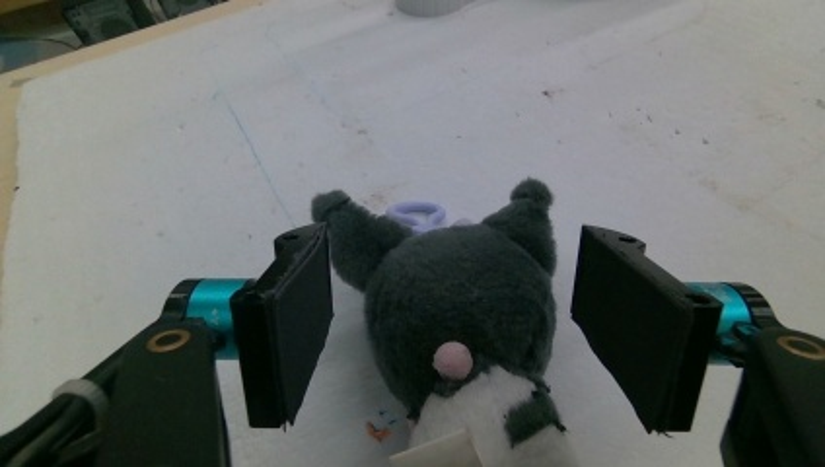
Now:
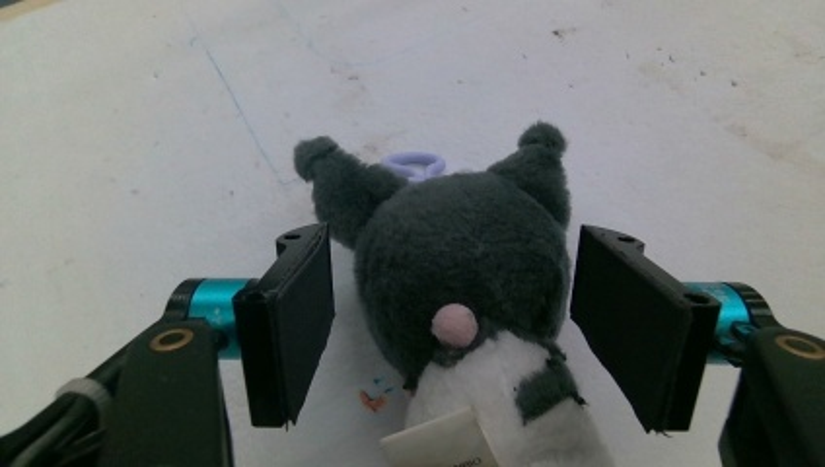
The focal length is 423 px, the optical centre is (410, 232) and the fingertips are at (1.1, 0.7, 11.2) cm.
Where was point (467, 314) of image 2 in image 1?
[463, 350]
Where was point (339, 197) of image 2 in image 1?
[351, 245]
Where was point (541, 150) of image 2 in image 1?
[530, 204]
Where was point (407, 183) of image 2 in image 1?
[412, 233]
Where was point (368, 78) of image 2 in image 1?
[375, 132]
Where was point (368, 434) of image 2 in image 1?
[374, 461]
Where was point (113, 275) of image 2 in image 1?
[140, 312]
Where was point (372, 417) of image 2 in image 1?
[377, 447]
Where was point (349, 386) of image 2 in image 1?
[356, 418]
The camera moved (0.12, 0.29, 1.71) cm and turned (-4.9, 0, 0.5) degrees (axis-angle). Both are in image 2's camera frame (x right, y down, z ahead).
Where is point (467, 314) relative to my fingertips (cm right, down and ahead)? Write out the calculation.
Same point in image 1: (463, 350)
Lens distortion: small
With the camera's turn undone = (463, 350) rotated by (4.9, 0, -0.5) degrees = (463, 311)
Shift in x = 463 − 467 = -4 px, too small to triangulate
Depth by eye ≈ 9.5 cm
Right of the camera = (x − centre x) × depth ÷ focal length = (467 − 410) × 9.5 ÷ 423 = 1.3 cm
Down from the camera = (y − centre y) × depth ÷ focal length = (314 − 232) × 9.5 ÷ 423 = 1.8 cm
Offset = (right, down, depth) − fingertips = (1.3, 1.8, 9.5) − (1.1, 0.7, 11.2) = (0.2, 1.1, -1.7) cm
Would closing now pinch that exact spot? yes
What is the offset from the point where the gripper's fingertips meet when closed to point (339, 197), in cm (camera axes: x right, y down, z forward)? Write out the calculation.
Same point in image 1: (351, 245)
Lens distortion: small
With the camera's turn undone = (351, 245) rotated by (4.9, 0, -0.5) degrees = (351, 209)
Shift in x = 351 − 339 = 12 px
Pixels from centre = 351 − 410 = -59 px
Depth = (focal length × move right − pixels from centre × move ahead) ÷ shift = (423 × 0.12 − (-59) × 1.71) ÷ 12 = (50.76 − (-100.89)) ÷ 12 = 151.65 ÷ 12 = 12.6 cm
Right of the camera = (x − centre x) × depth ÷ focal length = (339 − 410) × 12.6 ÷ 423 = -2.1 cm
Down from the camera = (y − centre y) × depth ÷ focal length = (197 − 232) × 12.6 ÷ 423 = -1.0 cm
Offset = (right, down, depth) − fingertips = (-2.1, -1.0, 12.6) − (1.1, 0.7, 11.2) = (-3.2, -1.7, 1.4) cm
Would closing now pinch that exact spot? no
